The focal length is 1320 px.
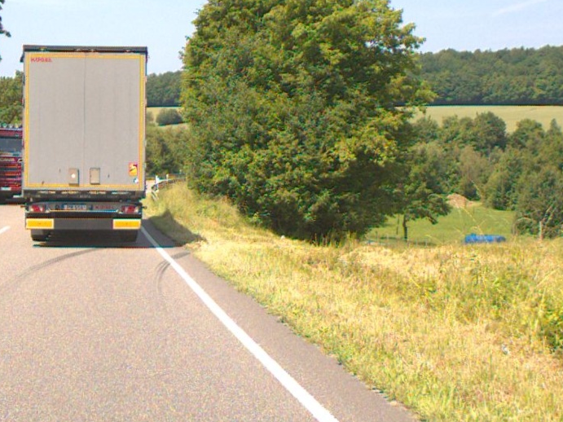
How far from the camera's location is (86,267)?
20.6 m

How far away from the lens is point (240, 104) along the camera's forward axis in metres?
53.0

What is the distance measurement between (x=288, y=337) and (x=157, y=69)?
1448cm

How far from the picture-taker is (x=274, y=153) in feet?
172

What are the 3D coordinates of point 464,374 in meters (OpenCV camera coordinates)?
(1.31, 1.13, 9.87)

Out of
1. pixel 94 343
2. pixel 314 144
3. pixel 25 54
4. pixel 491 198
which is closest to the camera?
pixel 94 343

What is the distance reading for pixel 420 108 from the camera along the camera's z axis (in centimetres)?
5478

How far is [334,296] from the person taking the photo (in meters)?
16.3

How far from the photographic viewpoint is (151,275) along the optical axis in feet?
62.9

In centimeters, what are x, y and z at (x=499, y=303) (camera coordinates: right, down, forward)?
(219, 89, 1379)

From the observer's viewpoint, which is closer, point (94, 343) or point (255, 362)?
point (255, 362)

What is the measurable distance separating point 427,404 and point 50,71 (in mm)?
18319

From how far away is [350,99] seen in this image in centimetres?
5276

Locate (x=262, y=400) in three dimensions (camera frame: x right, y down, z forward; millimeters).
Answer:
(-132, 1215, 8964)

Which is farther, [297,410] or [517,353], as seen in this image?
[517,353]

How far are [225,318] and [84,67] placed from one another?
12.8 m

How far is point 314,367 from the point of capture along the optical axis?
34.3ft

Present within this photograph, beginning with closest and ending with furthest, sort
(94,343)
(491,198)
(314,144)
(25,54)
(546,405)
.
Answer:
1. (546,405)
2. (94,343)
3. (491,198)
4. (25,54)
5. (314,144)

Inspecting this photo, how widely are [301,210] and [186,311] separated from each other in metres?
38.1

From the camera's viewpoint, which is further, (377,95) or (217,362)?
(377,95)

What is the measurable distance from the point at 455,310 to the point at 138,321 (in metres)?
3.47

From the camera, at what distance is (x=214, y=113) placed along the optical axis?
55592 mm

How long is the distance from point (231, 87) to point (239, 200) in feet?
17.1
